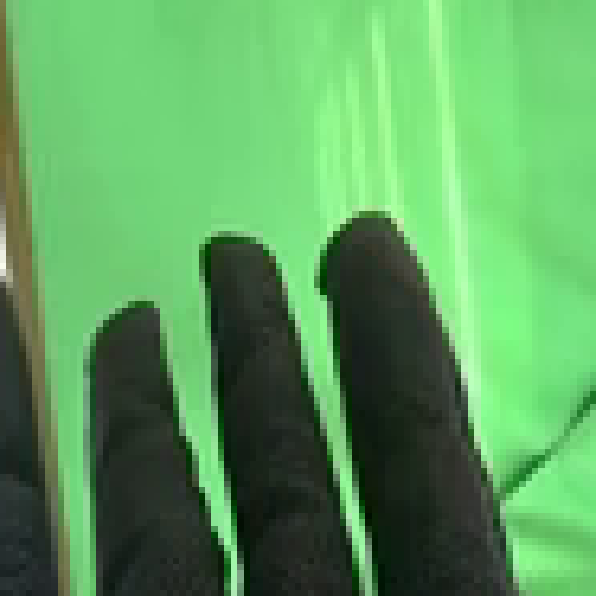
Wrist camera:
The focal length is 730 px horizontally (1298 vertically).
camera-to-pixel (67,285) distance: 4.3 feet
camera range to pixel (99,169): 4.3 feet
further back: pixel (515,265) or pixel (16,150): pixel (515,265)
depth of pixel (323,80): 4.3 feet
pixel (189,272) z distance from camera: 4.3 feet
distance between pixel (323,80) and pixel (16,150): 2.9 feet
